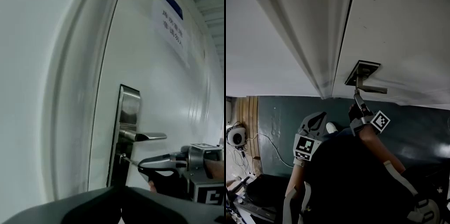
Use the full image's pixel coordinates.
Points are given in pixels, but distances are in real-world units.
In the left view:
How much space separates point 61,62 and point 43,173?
0.671 feet

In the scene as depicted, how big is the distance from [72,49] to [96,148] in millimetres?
218

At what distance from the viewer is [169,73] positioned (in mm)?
408

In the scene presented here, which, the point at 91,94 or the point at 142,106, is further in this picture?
the point at 142,106

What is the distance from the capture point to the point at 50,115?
169mm

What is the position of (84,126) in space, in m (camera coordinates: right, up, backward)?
(-0.060, -0.030, -0.226)

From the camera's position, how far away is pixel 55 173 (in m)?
0.174

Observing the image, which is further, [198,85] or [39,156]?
[198,85]

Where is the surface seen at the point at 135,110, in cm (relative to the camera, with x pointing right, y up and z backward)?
(6.6, 0.6, -29.9)

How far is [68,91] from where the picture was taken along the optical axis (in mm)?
191

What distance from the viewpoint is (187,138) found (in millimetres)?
571

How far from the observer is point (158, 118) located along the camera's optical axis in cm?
37.7

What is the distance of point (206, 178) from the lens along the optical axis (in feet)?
0.350

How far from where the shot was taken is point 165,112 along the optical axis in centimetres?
40.1

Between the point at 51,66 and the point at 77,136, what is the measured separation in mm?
139

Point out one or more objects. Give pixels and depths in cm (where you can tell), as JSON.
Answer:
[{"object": "lock plate", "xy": [126, 132], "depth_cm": 27.2}, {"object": "handle", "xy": [148, 137], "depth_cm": 24.8}, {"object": "notice", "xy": [168, 16]}, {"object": "key", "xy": [129, 161], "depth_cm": 28.5}]

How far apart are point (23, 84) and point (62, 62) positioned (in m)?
0.075

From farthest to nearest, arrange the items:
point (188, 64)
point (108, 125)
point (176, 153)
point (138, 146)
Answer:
point (188, 64) > point (138, 146) > point (108, 125) > point (176, 153)
